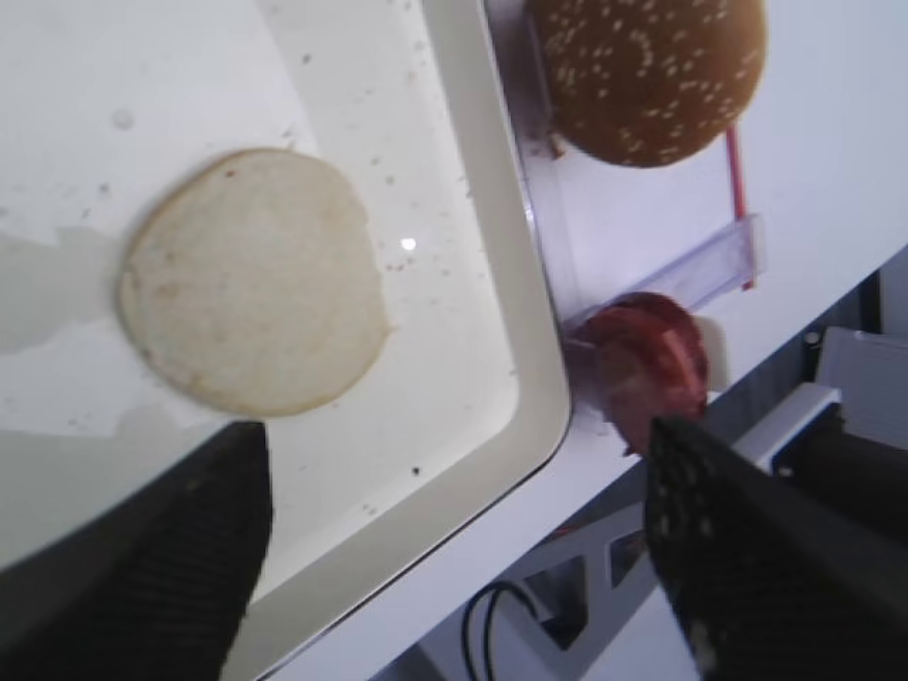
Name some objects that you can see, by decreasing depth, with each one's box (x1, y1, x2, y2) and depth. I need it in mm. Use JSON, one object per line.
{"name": "clear plastic piece", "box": [568, 214, 765, 333], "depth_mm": 402}
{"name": "dark red round object", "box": [576, 294, 708, 454], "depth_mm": 277}
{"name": "brown burger bun", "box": [529, 0, 766, 167], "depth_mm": 233}
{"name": "round beige disc", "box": [119, 150, 389, 417], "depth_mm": 226}
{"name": "white plastic tray", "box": [0, 0, 569, 678], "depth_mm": 199}

